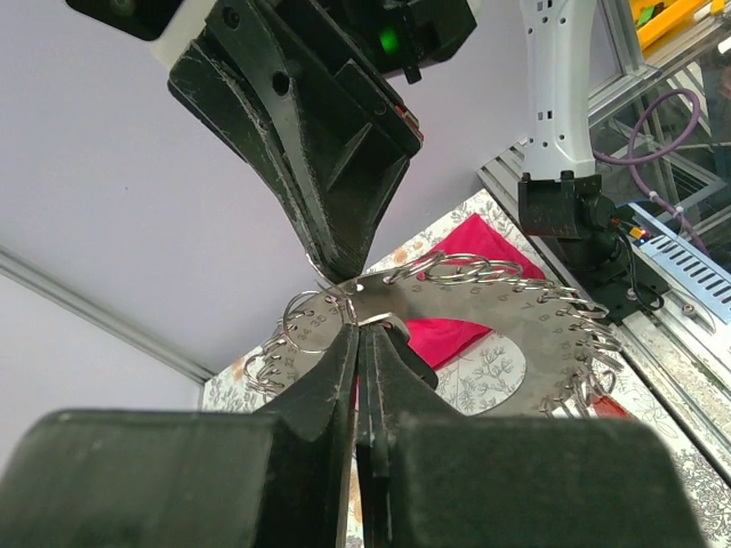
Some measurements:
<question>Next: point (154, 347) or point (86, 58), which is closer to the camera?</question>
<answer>I'd say point (86, 58).</answer>
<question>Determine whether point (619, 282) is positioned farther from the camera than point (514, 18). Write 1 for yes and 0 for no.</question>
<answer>0</answer>
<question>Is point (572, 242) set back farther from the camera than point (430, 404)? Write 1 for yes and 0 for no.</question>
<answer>1</answer>
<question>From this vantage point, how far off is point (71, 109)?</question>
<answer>Point (71, 109) sits about 64.5cm away.</answer>
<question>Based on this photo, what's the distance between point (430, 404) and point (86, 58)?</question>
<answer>Looks like 74.4cm.</answer>
